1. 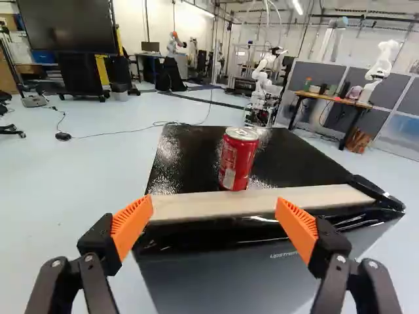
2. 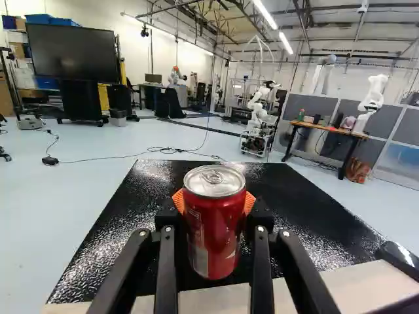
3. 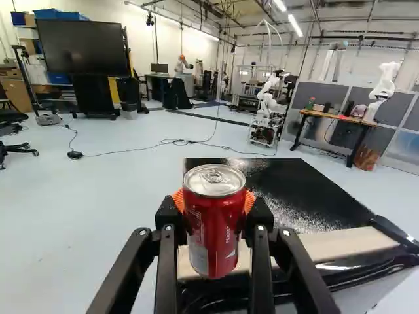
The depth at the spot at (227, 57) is 7.5 metres.
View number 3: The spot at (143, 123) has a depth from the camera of 3.7 metres.
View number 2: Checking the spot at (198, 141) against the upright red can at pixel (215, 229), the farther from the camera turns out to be the spot at (198, 141).
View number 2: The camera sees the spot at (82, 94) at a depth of 3.2 metres.
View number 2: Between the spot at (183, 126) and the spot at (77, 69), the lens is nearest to the spot at (77, 69).
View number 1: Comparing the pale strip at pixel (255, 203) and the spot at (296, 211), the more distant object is the pale strip at pixel (255, 203).
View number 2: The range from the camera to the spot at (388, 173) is 2.6 metres.
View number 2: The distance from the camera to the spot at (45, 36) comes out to 2.6 metres.
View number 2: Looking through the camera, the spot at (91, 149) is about 2.4 metres away.
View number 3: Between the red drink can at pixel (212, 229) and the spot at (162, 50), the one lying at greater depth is the spot at (162, 50).
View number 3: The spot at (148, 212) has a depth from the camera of 1.3 metres.
